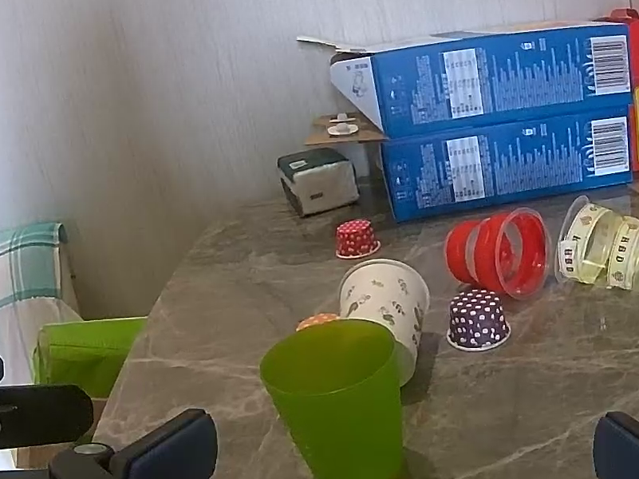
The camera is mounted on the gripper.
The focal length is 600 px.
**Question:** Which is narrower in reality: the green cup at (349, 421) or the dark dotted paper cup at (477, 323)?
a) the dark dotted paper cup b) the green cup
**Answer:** a)

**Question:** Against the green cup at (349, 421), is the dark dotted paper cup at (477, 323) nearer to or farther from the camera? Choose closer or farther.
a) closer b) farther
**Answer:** b)

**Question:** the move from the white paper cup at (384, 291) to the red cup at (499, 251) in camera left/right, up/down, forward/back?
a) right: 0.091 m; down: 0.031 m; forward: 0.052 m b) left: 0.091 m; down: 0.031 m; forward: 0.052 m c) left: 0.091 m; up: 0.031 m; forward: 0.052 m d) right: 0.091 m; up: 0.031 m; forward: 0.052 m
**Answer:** d)

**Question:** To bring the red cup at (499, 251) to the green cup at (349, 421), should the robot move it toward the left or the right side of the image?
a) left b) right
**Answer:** a)

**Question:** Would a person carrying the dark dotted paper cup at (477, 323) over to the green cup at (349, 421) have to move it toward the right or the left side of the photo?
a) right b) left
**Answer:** b)

